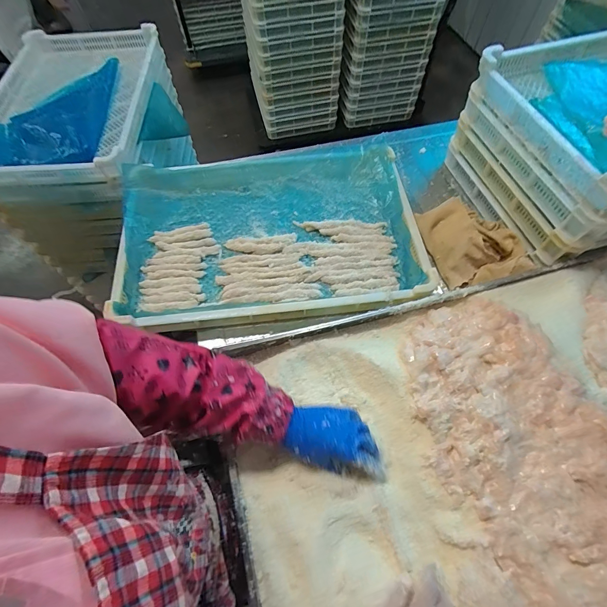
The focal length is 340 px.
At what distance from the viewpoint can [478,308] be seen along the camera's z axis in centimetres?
55.0

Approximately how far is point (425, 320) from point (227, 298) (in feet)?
1.172

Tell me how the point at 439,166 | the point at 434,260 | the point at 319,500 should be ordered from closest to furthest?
the point at 319,500, the point at 434,260, the point at 439,166

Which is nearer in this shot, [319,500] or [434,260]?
[319,500]

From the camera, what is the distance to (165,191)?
2.535ft

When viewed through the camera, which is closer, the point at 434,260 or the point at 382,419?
the point at 382,419

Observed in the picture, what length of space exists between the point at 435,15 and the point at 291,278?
1647 millimetres

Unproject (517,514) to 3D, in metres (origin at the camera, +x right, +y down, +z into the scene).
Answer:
(0.261, 0.257, 0.409)

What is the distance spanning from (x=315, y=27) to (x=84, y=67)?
0.952 m

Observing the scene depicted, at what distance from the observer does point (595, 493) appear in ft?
1.350

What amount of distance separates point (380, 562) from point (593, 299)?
1.739 feet

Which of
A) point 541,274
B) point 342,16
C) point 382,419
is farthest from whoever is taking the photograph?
point 342,16

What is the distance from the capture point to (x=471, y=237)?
63.1 cm

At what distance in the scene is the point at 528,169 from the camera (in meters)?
0.616

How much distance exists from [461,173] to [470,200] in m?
0.070

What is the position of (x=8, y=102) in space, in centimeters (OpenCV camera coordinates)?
(-81.7, -55.8, 92.9)

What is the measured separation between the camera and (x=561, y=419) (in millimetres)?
447

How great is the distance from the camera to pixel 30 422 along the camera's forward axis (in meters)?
0.203

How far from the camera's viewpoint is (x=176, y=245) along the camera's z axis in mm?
703

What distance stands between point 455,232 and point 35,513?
697mm

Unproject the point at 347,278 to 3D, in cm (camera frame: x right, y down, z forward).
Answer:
(8.6, -4.9, 65.3)

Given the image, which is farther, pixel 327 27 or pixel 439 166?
pixel 327 27

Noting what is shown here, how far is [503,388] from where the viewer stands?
0.468 m
